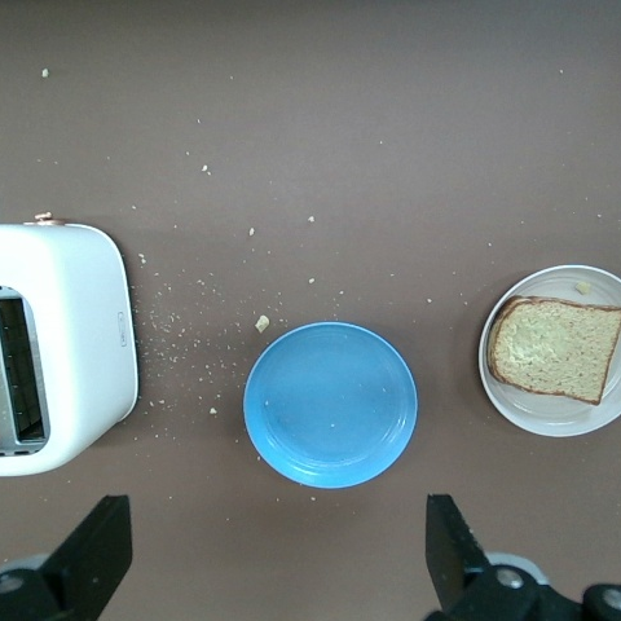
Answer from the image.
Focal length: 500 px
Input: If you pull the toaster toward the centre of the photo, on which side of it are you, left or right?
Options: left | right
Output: right
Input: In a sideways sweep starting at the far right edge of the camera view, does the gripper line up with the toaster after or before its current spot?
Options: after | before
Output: after
